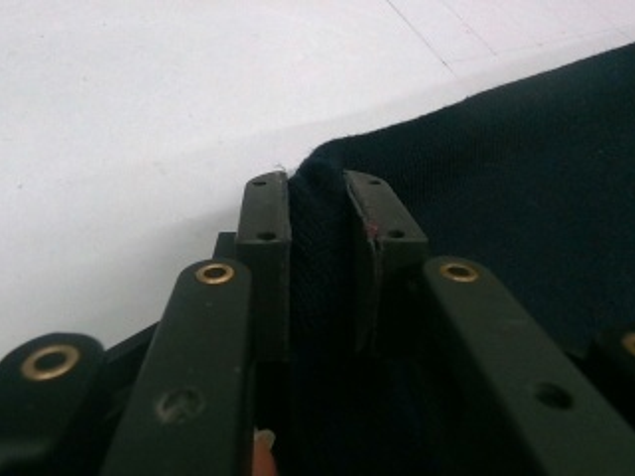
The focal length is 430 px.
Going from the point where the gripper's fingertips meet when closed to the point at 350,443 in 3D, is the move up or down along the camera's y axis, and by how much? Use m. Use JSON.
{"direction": "down", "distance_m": 0.048}

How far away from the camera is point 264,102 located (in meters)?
0.150

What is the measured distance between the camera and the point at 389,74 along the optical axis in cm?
17.3

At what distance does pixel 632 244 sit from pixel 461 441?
0.386 feet

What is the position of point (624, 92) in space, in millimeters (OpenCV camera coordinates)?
(123, -59, 180)

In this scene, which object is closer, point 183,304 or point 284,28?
point 183,304

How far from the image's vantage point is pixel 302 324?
9.5 centimetres

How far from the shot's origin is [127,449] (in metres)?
0.045

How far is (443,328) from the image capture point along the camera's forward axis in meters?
0.069

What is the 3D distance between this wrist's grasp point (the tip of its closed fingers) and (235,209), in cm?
2.8

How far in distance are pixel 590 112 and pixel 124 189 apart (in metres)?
0.171

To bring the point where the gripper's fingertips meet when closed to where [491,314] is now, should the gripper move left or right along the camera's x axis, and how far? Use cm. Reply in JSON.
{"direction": "right", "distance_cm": 2.9}

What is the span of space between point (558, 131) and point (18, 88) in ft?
0.605

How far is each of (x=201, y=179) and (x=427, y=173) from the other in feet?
0.226

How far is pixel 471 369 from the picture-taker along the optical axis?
0.198 ft

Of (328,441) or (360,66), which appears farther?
(360,66)

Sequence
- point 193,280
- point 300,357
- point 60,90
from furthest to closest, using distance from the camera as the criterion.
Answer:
point 60,90, point 300,357, point 193,280

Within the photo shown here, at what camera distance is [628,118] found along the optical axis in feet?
0.578

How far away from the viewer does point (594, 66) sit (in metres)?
0.183

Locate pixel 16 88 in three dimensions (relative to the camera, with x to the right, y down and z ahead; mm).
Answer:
(-94, -47, 128)

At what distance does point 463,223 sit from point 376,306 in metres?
0.058

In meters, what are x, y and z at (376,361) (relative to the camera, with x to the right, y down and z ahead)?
(0.013, 0.027, 0.095)

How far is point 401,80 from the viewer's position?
173mm

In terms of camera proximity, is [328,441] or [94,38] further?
[94,38]

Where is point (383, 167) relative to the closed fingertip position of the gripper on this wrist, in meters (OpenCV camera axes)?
(0.022, -0.016, 0.022)

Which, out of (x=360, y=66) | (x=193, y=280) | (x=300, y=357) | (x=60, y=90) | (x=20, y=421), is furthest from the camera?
(x=360, y=66)

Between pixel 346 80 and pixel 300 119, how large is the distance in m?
0.031
